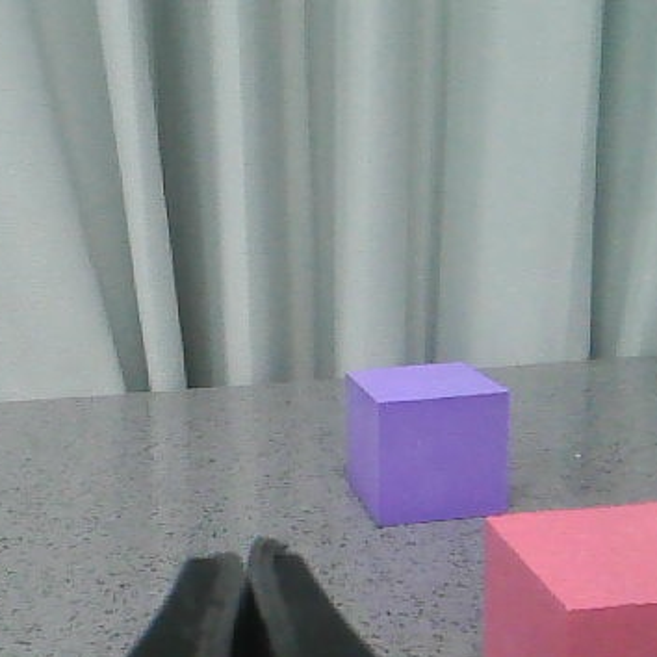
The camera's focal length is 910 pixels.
Give me the width of the purple cube seen at 429,440, please. (in cm) Roughly is fine.
=> 8cm.
Now find how far the purple cube seen at 429,440 is from the pink-red cube seen at 637,643. (in cm) Roughly is fine.
=> 19cm.
The pink-red cube seen at 637,643 or the purple cube seen at 429,440, which one's closer?
=> The pink-red cube.
